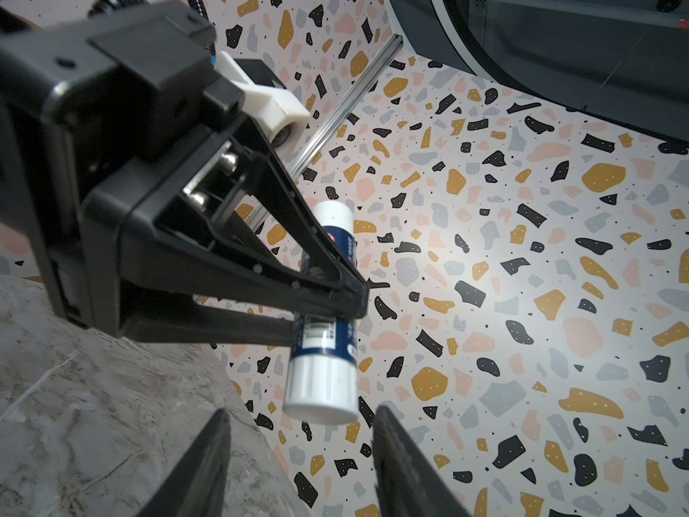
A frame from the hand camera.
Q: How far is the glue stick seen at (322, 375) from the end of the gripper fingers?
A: 1.6cm
